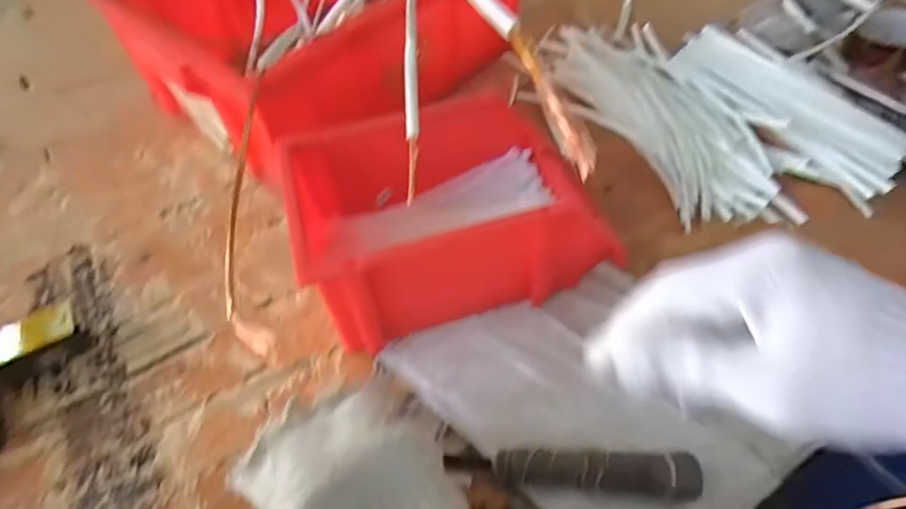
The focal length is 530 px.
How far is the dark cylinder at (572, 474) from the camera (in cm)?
35.4
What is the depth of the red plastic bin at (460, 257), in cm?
45.1
